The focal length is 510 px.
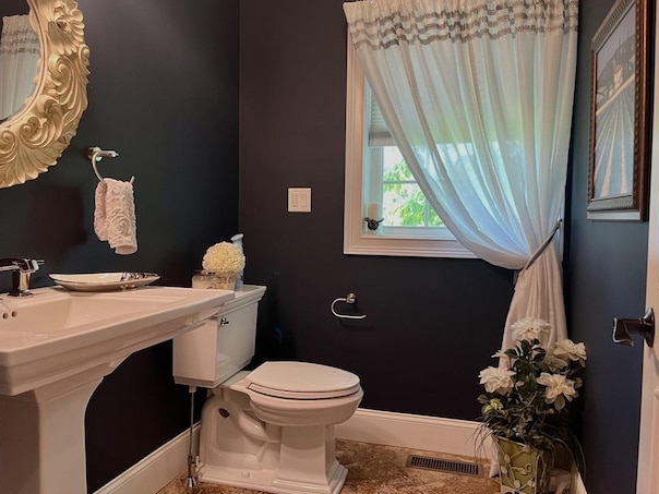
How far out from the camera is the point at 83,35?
158cm

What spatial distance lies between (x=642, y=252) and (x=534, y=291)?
1.02 metres

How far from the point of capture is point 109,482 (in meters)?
1.83

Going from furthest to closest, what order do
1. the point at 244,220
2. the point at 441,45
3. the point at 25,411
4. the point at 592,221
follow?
the point at 244,220 > the point at 441,45 > the point at 592,221 > the point at 25,411

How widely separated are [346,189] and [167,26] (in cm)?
106

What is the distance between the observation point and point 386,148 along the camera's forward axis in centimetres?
256

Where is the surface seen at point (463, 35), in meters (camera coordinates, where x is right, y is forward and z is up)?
(0.59, 2.24, 0.93)

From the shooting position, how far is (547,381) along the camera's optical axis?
6.06 ft

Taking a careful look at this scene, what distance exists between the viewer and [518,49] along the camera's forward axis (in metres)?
2.15

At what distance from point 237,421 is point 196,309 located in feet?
3.43

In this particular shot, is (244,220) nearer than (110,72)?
No

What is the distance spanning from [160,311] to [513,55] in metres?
1.81

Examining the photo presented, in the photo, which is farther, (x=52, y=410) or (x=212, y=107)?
(x=212, y=107)

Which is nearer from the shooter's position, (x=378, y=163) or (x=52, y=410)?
(x=52, y=410)

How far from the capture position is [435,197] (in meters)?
2.29

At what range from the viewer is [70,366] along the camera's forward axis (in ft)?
3.15

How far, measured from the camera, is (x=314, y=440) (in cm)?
207

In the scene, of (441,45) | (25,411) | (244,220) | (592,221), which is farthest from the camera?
(244,220)

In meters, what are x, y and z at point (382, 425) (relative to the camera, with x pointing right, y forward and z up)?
(0.26, 2.52, -0.88)

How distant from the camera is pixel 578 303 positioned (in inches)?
78.0

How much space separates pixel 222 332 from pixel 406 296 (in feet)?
2.97

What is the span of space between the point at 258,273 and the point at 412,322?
84cm

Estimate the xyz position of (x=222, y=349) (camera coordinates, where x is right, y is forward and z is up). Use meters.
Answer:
(-0.44, 2.09, -0.42)
